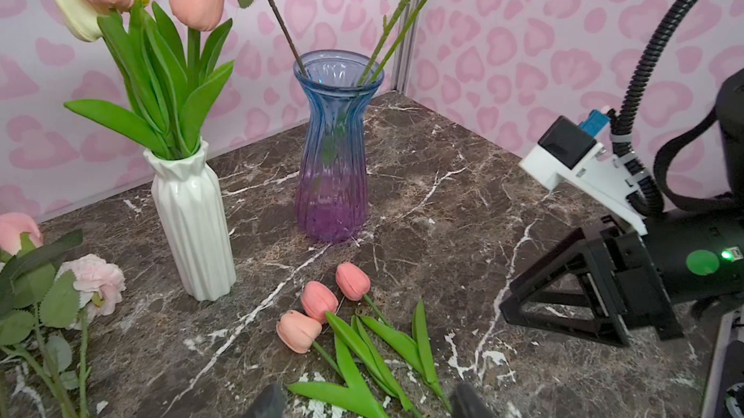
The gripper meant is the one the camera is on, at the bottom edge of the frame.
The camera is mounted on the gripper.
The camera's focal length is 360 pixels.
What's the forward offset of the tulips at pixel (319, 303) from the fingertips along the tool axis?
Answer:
Approximately 9.5 inches
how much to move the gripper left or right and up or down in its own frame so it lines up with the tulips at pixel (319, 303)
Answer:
2.0 inches left, 7.3 inches down
